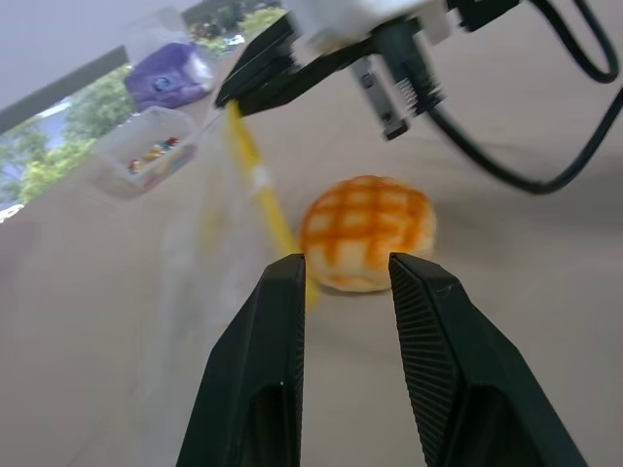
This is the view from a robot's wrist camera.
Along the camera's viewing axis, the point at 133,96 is 26 inches out.
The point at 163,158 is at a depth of 18 inches.
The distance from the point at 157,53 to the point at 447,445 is 28 inches.
